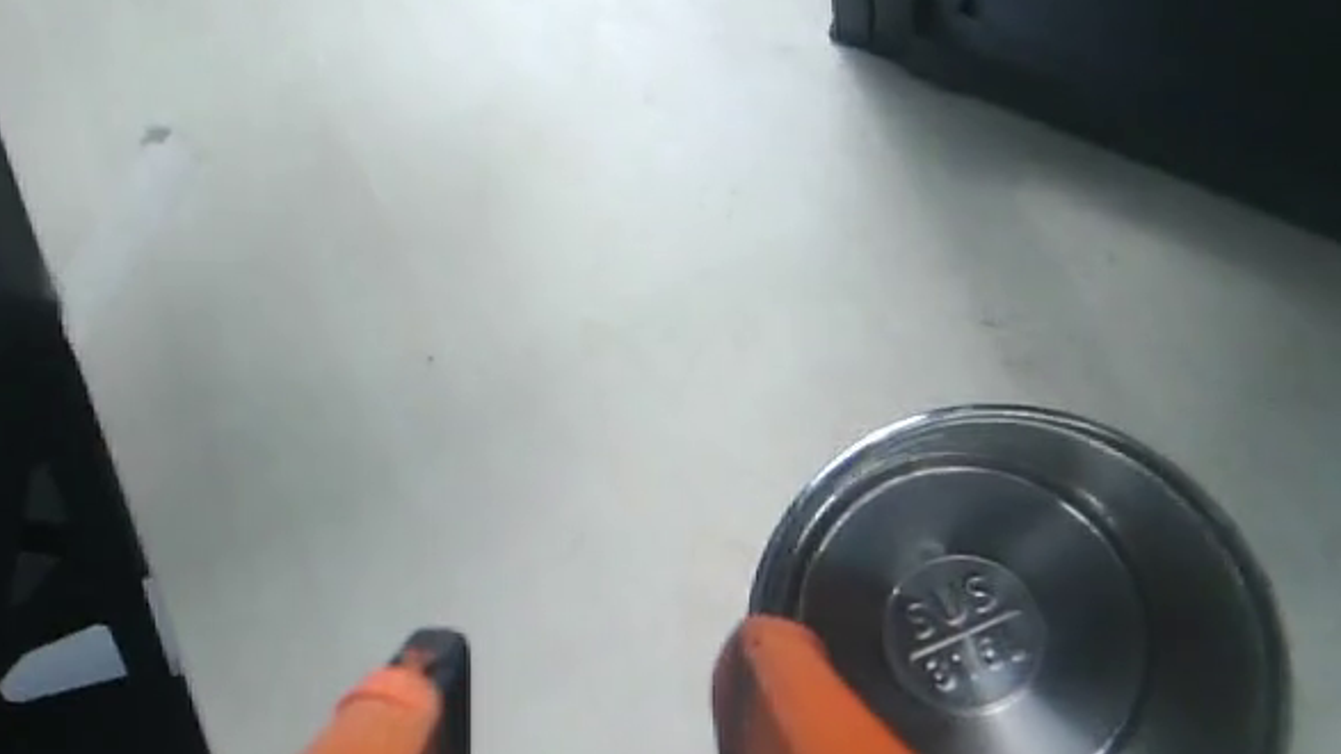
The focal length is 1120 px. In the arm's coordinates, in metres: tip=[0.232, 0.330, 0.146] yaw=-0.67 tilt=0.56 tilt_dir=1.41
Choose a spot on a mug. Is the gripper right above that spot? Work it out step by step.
Mug: pixel (1022, 588)
Spot straight below the gripper: (783, 624)
Error right in the picture: about 0.053 m
Error up in the picture: about 0.010 m
Picture right, in the arm's axes = (cos(yaw), sin(yaw)) = (cos(-0.67), sin(-0.67)) = (0.784, -0.621)
Picture up, in the arm's axes = (-sin(yaw), cos(yaw)) = (0.621, 0.784)
Move = error right * picture right + error up * picture up = 0.053 * (0.784, -0.621) + 0.010 * (0.621, 0.784) = (0.048, -0.025) m
New position = tip + move = (0.232, 0.330) + (0.048, -0.025) = (0.280, 0.305) m
Distance to move = sqrt(0.048^2 + (-0.025)^2) = 0.054 m
Lined up (within 0.02 m)? 0.054 >= 0.02, so no
